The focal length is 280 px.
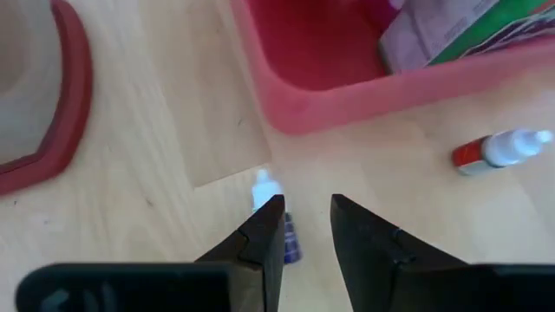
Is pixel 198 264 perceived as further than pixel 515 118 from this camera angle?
No

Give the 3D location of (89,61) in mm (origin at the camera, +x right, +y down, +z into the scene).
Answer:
(-111, -56, 163)

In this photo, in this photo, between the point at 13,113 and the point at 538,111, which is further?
the point at 538,111

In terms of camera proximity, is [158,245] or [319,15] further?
[319,15]

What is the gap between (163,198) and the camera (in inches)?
5.90

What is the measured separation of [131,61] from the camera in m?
0.17

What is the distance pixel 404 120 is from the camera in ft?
0.58

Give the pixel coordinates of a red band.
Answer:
(471, 153)

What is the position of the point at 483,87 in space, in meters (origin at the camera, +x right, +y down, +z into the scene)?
(0.135, -0.046, 0.185)

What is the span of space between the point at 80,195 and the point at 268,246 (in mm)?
129

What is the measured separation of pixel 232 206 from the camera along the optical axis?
153 mm

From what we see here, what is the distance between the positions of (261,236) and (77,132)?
0.14 m

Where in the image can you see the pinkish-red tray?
(364, 103)

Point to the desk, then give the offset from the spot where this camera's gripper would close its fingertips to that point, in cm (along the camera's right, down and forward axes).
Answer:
(156, 191), offset (-7.6, -0.1, 4.1)

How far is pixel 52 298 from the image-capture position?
0.04m

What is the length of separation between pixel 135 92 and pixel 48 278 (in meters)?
0.15

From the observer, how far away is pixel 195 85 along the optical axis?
0.555 feet

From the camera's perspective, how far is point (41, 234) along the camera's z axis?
139 millimetres

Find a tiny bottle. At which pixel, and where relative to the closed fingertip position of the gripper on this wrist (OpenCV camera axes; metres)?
[266,189], offset (-0.018, -0.001, 0.047)

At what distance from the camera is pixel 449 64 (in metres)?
0.11

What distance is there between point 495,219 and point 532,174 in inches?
1.68
